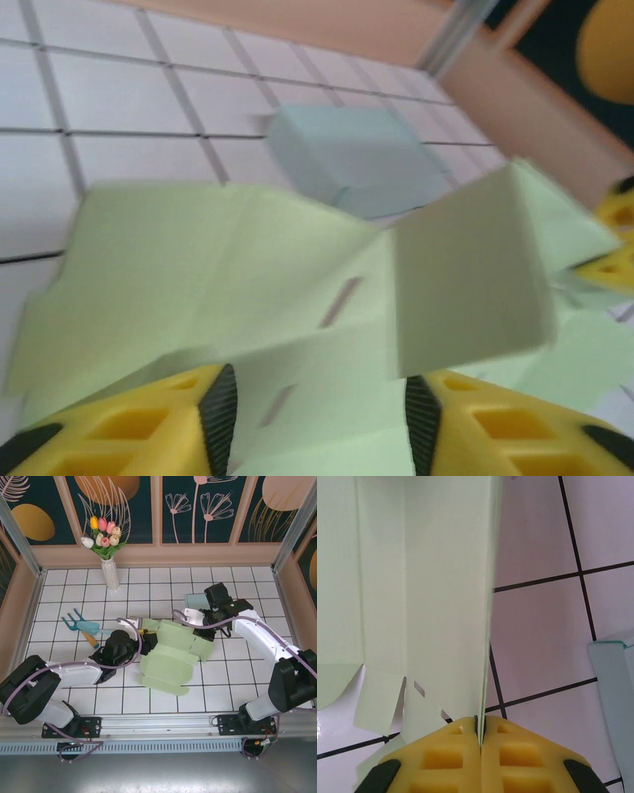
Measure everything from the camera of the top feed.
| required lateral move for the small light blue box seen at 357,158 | right |
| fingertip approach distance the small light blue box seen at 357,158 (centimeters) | 25.8 |
